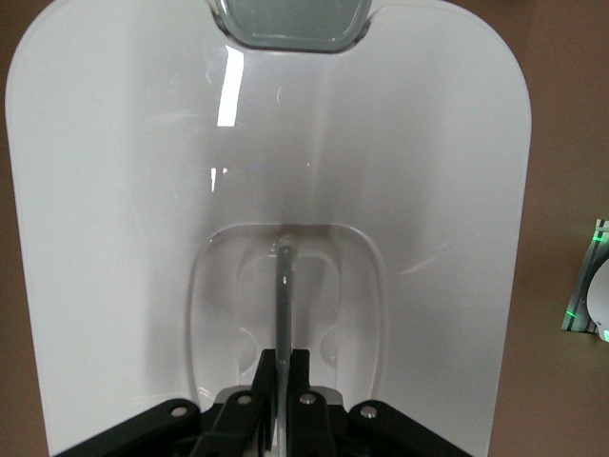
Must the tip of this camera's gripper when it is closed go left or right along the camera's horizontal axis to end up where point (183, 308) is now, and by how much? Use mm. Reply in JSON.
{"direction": "left", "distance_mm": 54}

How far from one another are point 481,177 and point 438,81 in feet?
0.17

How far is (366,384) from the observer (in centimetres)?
20.2

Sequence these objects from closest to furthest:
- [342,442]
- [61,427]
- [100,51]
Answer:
[342,442] → [100,51] → [61,427]

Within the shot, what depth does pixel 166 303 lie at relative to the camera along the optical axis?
18.9 centimetres

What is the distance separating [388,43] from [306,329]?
0.472 feet

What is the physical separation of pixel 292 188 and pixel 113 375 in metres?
0.13

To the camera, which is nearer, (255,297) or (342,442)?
(342,442)

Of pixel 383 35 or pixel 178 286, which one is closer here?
pixel 383 35

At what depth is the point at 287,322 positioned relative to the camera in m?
0.17

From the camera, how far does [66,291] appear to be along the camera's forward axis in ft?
0.57

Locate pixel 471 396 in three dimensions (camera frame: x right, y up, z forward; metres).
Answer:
(0.093, -0.093, 0.208)

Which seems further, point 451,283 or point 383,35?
point 451,283

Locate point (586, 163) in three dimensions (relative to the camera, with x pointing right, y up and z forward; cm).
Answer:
(40.7, 10.1, 53.3)

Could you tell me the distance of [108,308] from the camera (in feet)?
0.60

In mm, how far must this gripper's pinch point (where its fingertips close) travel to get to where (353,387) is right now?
55

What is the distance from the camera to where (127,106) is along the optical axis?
16.5 cm

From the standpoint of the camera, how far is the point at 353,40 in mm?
167

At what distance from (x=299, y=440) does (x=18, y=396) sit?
545 millimetres

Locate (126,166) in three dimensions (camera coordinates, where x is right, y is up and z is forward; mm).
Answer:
(-85, 31, 173)

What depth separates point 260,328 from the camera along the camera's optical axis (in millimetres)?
189

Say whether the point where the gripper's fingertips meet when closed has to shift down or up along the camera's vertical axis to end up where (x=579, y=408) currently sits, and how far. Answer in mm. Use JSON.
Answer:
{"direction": "down", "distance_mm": 242}

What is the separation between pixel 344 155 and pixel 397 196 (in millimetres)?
34

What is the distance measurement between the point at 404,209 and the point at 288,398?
112 millimetres

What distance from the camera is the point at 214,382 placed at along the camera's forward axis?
0.19m

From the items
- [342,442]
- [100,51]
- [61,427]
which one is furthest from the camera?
[61,427]

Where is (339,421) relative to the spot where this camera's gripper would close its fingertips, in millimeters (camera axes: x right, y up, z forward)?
(20, 5, -53)
